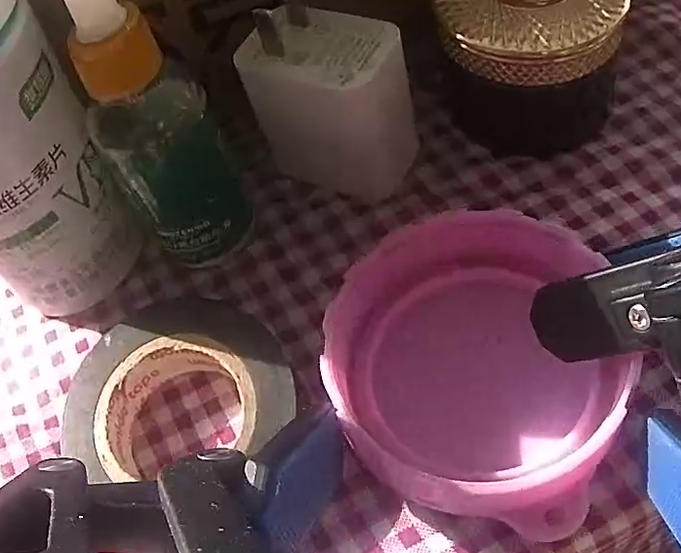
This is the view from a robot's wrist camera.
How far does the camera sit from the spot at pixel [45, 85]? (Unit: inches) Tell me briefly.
About 6.4 inches.
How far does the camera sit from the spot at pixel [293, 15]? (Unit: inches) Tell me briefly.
About 7.3 inches.
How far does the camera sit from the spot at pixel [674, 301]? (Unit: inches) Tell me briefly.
About 3.7 inches.
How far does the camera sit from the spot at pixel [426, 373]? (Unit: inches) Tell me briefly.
About 6.1 inches.
